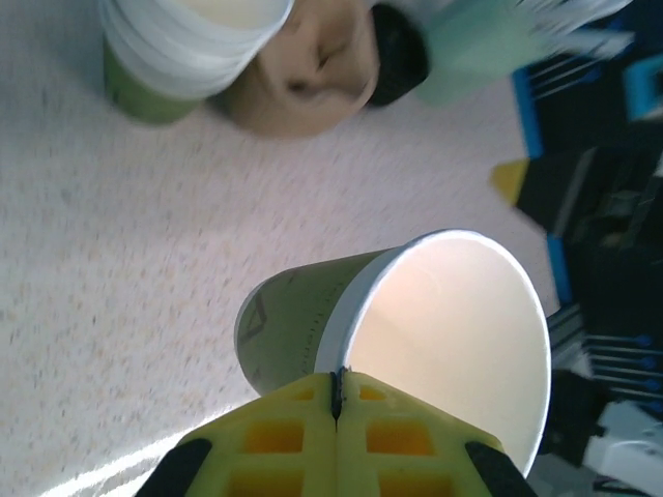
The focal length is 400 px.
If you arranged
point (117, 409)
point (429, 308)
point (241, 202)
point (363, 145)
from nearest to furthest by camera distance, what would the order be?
point (429, 308) < point (117, 409) < point (241, 202) < point (363, 145)

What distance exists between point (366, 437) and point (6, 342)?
11.86 inches

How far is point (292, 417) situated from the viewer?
0.229 feet

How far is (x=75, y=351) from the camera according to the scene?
0.286 meters

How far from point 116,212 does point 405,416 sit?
0.305 meters

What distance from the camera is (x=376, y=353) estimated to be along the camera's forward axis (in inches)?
7.04

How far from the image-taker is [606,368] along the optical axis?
0.687m

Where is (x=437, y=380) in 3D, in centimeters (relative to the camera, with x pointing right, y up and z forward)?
(4.3, -5.4, 16.3)

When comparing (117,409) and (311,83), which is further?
(311,83)

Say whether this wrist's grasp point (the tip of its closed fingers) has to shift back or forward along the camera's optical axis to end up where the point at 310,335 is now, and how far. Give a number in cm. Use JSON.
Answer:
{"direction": "forward", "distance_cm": 2.1}

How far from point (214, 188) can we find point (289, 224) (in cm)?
7.9

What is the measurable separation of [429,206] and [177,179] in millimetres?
308

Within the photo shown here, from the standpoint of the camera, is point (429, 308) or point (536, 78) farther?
point (536, 78)

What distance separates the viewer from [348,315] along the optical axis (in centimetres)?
9.4

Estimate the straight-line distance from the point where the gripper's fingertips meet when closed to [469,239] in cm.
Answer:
5.8

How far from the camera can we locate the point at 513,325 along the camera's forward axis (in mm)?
140

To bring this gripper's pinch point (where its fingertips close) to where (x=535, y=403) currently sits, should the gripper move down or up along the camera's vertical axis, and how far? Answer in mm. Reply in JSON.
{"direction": "down", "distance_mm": 18}

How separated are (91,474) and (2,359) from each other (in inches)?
4.00

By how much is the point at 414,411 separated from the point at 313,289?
0.063 m

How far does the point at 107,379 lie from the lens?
296mm

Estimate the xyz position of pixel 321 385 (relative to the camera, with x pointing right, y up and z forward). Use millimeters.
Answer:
(-2, -28, 81)

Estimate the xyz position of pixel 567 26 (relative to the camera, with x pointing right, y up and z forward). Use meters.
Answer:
(0.223, 0.210, 0.377)

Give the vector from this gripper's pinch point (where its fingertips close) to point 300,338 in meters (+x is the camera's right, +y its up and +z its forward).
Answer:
(-0.010, 0.008, 0.026)

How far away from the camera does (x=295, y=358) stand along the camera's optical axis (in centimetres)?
11.9

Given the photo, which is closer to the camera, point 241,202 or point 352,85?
point 352,85

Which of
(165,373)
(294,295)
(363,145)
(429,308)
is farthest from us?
(363,145)

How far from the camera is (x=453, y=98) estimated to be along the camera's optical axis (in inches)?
20.16
